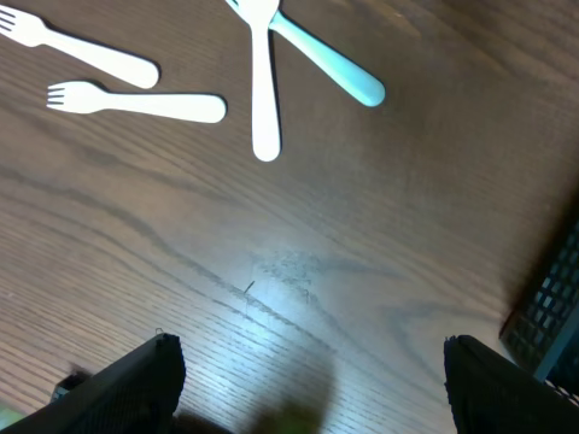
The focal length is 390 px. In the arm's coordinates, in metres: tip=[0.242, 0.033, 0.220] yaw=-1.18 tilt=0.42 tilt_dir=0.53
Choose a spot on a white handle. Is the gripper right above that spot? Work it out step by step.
White handle: pixel (130, 68)
Where the gripper would land: (326, 248)
Gap right in the picture ≈ -0.167 m
Gap up in the picture ≈ 0.151 m
Picture right, in the arm's axes = (cos(yaw), sin(yaw)) = (cos(-1.18), sin(-1.18)) = (0.381, -0.925)
Picture up, in the arm's axes = (-sin(yaw), cos(yaw)) = (0.925, 0.381)
Move = gap right * picture right + gap up * picture up = -0.167 * (0.381, -0.925) + 0.151 * (0.925, 0.381) = (0.076, 0.212) m
Target = tip + move = (0.242, 0.033) + (0.076, 0.212) = (0.318, 0.245) m
Distance to move = sqrt(0.076^2 + 0.212^2) = 0.225 m
Lined up (within 0.02 m)? 0.225 >= 0.02, so no
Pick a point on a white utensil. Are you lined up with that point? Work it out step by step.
White utensil: pixel (77, 97)
Where the gripper would land: (326, 248)
Gap right in the picture ≈ -0.216 m
Gap up in the picture ≈ 0.128 m
Picture right, in the arm's axes = (cos(yaw), sin(yaw)) = (cos(-1.18), sin(-1.18)) = (0.381, -0.925)
Picture up, in the arm's axes = (-sin(yaw), cos(yaw)) = (0.925, 0.381)
Move = gap right * picture right + gap up * picture up = -0.216 * (0.381, -0.925) + 0.128 * (0.925, 0.381) = (0.036, 0.249) m
Target = tip + move = (0.242, 0.033) + (0.036, 0.249) = (0.278, 0.282) m
Distance to move = sqrt(0.036^2 + 0.249^2) = 0.252 m
Lined up (within 0.02 m)? 0.252 >= 0.02, so no
